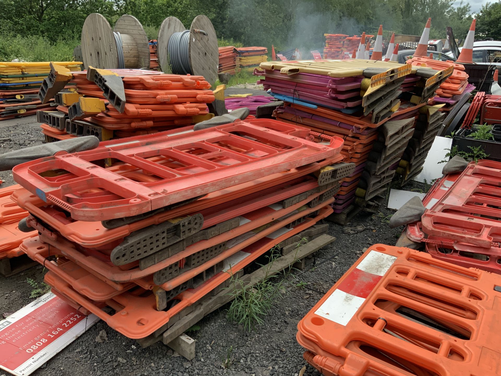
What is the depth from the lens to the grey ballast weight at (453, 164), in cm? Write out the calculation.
Opposite edges: (445, 175), (462, 157)
Actual size parallel to the image plane ≈ 31.2 cm
Size in the image = sqrt((462 - 445)^2 + (175 - 157)^2) = 25 px
Focal length ≈ 370 px
Depth = focal length * actual size / size in the image = 370 * 31.2 / 25 = 461.8 cm
